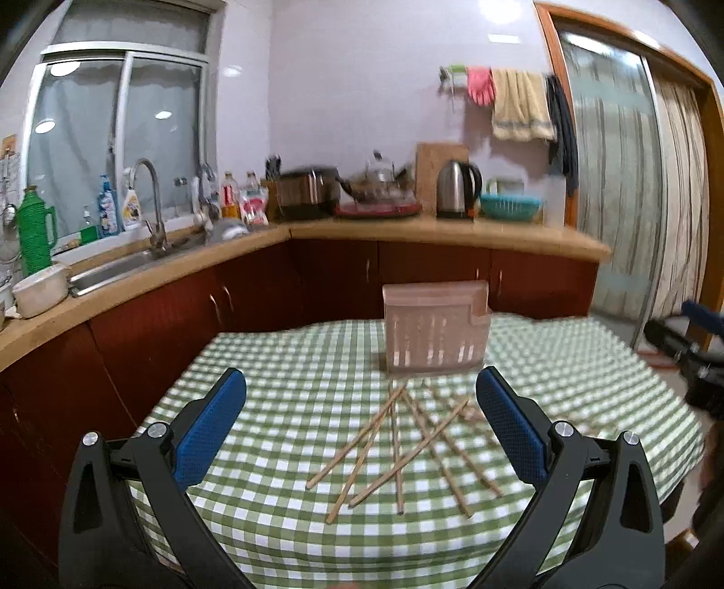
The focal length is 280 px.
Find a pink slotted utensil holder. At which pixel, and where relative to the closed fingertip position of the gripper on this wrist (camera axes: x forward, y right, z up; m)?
[435,329], offset (0.299, 0.117, -0.022)

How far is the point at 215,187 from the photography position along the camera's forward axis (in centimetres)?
112.8

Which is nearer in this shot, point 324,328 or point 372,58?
point 324,328

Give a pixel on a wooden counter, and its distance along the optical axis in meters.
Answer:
(453,231), 0.781 meters

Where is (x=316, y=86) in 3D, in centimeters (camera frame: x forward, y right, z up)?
(129.6, -26.5, 121.3)

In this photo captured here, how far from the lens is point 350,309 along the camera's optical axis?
3.394 ft

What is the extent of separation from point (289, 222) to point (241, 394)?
3.700 feet

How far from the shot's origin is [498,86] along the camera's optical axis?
0.882 metres

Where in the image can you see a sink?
(118, 267)

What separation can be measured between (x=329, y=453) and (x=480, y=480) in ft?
0.641

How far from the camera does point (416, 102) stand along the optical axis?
114.4cm

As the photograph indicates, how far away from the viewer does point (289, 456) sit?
311 millimetres

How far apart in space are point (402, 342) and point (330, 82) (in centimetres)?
153.8

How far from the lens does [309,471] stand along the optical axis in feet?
0.952

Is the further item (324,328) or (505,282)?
(505,282)

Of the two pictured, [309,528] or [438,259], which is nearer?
[309,528]

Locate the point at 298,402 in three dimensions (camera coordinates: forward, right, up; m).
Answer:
(0.417, -0.102, -0.176)

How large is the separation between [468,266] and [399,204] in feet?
1.245

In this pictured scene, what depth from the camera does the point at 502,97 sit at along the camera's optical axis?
903 millimetres

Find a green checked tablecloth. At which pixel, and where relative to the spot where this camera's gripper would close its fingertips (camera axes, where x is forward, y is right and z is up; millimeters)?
(281, 399), offset (293, -133, -140)

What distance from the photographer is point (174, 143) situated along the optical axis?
1095mm
